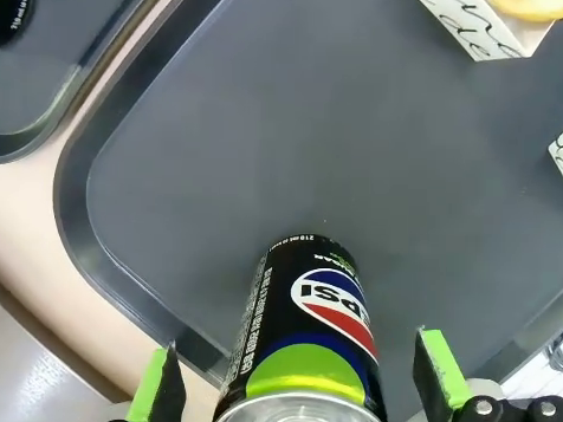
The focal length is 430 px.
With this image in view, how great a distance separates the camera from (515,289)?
0.213 meters

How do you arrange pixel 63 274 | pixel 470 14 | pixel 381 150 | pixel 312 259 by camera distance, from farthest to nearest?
pixel 63 274 → pixel 381 150 → pixel 312 259 → pixel 470 14

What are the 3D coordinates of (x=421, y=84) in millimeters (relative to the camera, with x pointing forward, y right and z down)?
(184, 64, -59)

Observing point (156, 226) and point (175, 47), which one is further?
point (156, 226)

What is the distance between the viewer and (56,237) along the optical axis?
217 mm

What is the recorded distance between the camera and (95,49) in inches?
7.27

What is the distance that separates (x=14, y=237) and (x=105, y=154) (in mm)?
84

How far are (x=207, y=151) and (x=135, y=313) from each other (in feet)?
0.312

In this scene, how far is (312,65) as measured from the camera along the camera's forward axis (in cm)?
18.4

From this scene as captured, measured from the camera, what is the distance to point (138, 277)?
0.219 metres

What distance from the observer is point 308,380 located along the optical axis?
101 mm

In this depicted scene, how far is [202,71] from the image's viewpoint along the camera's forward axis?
0.187m

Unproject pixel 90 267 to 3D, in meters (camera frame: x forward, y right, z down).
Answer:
(0.208, -0.101, 0.029)

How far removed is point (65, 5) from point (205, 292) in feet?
0.548

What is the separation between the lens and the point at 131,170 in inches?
7.94

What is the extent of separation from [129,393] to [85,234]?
4.40 inches
